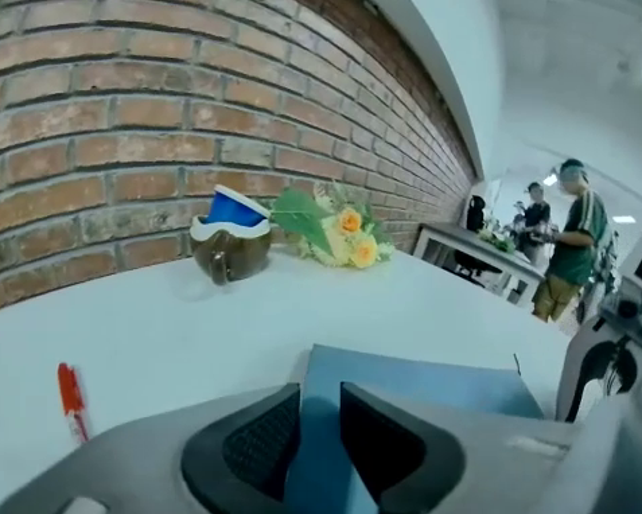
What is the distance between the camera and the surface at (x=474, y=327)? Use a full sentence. Seen from the camera, the surface at (x=474, y=327) lies at a depth of 22.0 cm.
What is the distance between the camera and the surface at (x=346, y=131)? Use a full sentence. Seen from the camera, the surface at (x=346, y=131) lies at a depth of 54.3 cm.
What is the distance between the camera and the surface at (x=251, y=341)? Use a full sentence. Seen from the camera, the surface at (x=251, y=341) lies at a depth of 15.4 cm.
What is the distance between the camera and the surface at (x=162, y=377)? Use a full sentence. Seen from the camera, the surface at (x=162, y=377) lies at a depth of 10.3 cm.
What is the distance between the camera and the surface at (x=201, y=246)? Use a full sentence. Seen from the camera, the surface at (x=201, y=246) lies at a depth of 20.3 cm.
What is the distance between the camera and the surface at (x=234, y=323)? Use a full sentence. Seen from the camera, the surface at (x=234, y=323) lies at a depth of 16.9 cm.
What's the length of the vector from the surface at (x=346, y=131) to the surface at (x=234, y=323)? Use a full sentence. The real-world distance between the surface at (x=346, y=131) and the surface at (x=234, y=323) is approximately 58.1 cm.
